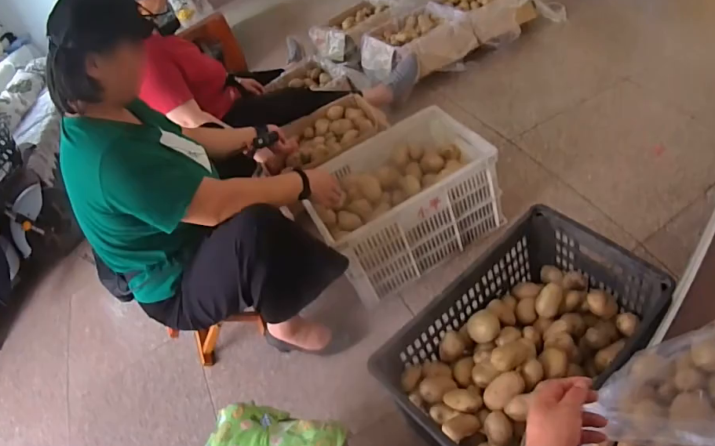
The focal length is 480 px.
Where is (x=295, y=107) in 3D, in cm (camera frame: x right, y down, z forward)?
(-22.7, -42.0, 170.5)

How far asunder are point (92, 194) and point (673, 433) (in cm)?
105.3

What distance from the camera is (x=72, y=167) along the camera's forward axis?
2.768ft

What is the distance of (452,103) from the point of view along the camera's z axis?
1.91 m

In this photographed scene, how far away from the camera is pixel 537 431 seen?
448 millimetres

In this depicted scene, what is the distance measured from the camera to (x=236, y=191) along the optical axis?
38.63 inches

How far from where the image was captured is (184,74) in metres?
1.46

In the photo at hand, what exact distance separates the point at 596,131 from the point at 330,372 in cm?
118.6

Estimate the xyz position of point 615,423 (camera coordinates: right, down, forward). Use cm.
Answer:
(35.7, 27.4, 55.8)

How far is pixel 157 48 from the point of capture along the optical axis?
4.506 ft

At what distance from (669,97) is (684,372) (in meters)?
1.44

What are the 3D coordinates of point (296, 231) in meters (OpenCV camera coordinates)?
(-0.120, 0.016, 0.948)

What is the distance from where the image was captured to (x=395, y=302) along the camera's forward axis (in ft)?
4.03

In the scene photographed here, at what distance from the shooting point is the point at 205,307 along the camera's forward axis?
1.04 meters

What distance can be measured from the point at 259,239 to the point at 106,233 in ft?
1.12

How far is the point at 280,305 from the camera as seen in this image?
106.0 centimetres
